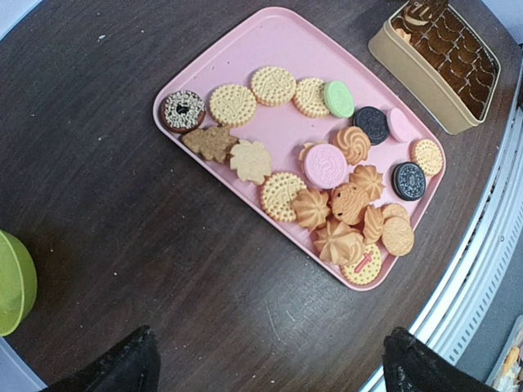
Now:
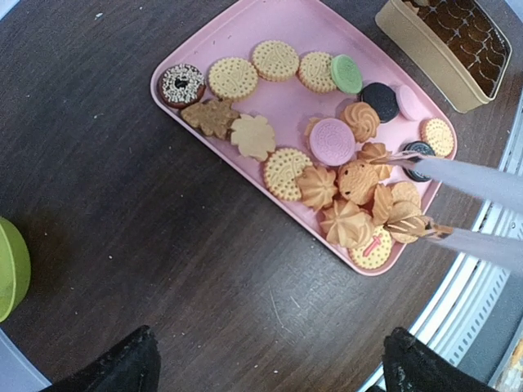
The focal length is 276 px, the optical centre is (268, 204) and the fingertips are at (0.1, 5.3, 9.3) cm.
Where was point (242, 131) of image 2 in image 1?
[241, 156]
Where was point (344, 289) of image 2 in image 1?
[337, 303]
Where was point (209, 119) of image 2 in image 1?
[209, 144]
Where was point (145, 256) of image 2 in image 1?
[149, 273]
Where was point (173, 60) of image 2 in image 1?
[174, 85]
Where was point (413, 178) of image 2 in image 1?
[403, 197]
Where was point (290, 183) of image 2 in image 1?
[285, 205]
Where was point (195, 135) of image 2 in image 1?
[196, 160]
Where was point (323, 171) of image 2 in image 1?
[316, 193]
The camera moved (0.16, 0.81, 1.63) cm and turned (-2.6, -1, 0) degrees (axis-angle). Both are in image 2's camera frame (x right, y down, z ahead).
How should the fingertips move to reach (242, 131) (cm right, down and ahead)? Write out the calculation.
Same point in image 1: (241, 156)
Lens distortion: too large to triangulate
Depth ≈ 23.3 cm
Right of the camera = (x − centre x) × depth ÷ focal length = (242 − 268) × 23.3 ÷ 276 = -2.2 cm
Down from the camera = (y − centre y) × depth ÷ focal length = (131 − 204) × 23.3 ÷ 276 = -6.2 cm
From the fingertips = (right, down, depth) − fingertips = (-2.2, -6.2, 23.3) − (0.1, 5.3, 9.3) = (-2.3, -11.5, 14.0) cm
Between the fingers? no
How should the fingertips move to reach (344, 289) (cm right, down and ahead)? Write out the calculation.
Same point in image 1: (337, 303)
Lens distortion: small
With the camera's turn undone = (337, 303) rotated by (2.6, 1, 0) degrees = (341, 289)
Disparity in x = 341 − 344 = -3 px, too small to triangulate
Depth ≈ 26.2 cm
Right of the camera ≈ 7.6 cm
Down from the camera ≈ 8.5 cm
From the fingertips = (right, down, depth) − fingertips = (7.6, 8.5, 26.2) − (0.1, 5.3, 9.3) = (7.5, 3.2, 16.9) cm
Between the fingers? no
